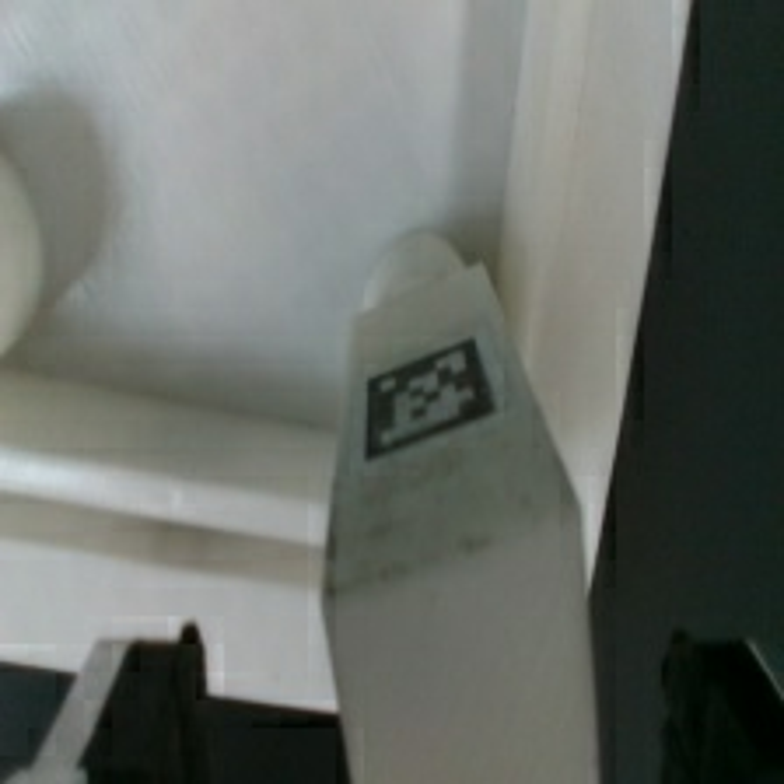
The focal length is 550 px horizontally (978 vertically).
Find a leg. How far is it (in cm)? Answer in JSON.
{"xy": [428, 404], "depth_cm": 9.1}
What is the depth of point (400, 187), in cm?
14.8
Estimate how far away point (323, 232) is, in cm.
15.0
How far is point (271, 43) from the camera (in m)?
0.140
